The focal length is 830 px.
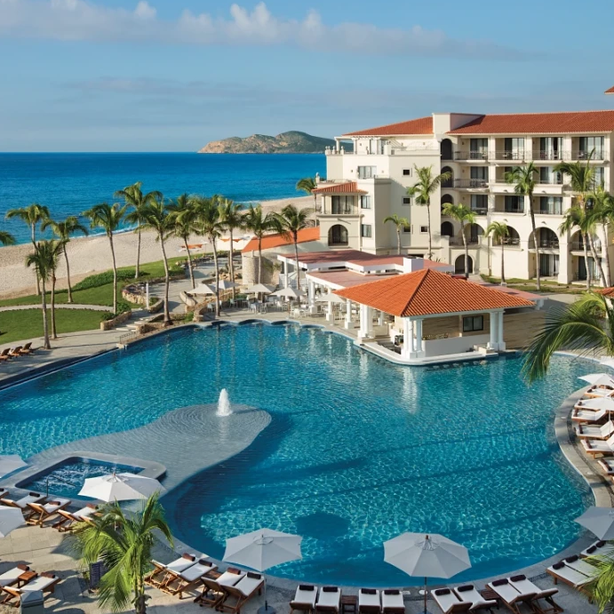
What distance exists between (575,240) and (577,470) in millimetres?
35427

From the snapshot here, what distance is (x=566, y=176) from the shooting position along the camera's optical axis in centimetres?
5727

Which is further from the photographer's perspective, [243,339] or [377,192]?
[377,192]

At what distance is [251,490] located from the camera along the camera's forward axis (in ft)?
79.6

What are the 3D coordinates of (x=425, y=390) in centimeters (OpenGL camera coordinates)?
(483, -341, -3397)

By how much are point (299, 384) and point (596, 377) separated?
11.8 metres

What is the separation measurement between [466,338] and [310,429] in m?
13.1

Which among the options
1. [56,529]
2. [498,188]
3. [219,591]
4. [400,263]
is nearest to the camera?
[219,591]

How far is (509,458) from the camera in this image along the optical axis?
26.3 meters

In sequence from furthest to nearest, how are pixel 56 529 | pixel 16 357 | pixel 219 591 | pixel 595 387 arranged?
pixel 16 357, pixel 595 387, pixel 56 529, pixel 219 591

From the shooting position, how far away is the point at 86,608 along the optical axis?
56.5 ft

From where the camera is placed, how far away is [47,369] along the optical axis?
38.0 m

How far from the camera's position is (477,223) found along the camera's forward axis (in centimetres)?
6230

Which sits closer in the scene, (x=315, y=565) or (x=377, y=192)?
(x=315, y=565)

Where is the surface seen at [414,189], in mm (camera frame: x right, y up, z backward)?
(7834, 8547, -60554)

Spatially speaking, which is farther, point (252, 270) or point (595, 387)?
point (252, 270)

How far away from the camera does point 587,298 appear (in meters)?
22.7

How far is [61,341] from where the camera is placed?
43.1 metres

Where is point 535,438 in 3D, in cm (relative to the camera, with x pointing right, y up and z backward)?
(766, -441, -2789)

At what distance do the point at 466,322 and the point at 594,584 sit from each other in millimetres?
25488

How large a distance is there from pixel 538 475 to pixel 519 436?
11.3ft

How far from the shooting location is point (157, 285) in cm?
5982

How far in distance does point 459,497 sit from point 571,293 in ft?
108
